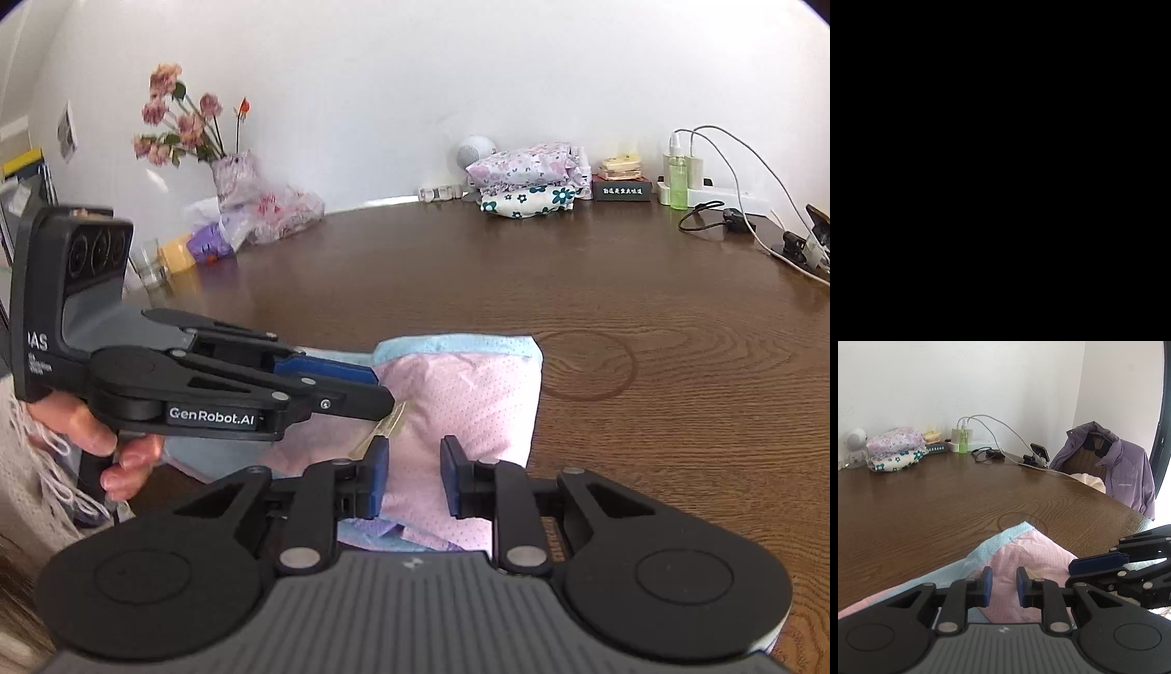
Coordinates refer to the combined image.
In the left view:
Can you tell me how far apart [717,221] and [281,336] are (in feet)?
2.005

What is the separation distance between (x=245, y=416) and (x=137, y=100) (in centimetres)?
171.1

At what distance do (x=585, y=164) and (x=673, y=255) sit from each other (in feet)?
1.021

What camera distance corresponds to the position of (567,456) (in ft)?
0.588

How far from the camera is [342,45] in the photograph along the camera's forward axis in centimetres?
68.0

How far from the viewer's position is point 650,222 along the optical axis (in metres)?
0.454

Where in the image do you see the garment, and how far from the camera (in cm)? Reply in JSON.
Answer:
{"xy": [462, 400], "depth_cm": 17.2}

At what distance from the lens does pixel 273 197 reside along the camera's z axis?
0.912 m

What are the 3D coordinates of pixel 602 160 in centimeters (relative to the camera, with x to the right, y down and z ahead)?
(36.4, -37.5, 62.8)

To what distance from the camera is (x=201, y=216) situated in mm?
770

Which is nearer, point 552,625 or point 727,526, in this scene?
point 552,625

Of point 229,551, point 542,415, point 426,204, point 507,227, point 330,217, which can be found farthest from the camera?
point 330,217

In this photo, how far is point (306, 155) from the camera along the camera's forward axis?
2.930 feet

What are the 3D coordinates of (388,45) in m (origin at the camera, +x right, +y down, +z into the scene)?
(-0.059, -0.669, 0.650)

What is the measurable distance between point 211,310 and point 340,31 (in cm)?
71.2

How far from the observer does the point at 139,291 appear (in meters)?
0.810

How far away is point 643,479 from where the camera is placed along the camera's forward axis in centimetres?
15.4

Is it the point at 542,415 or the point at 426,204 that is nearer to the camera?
the point at 542,415
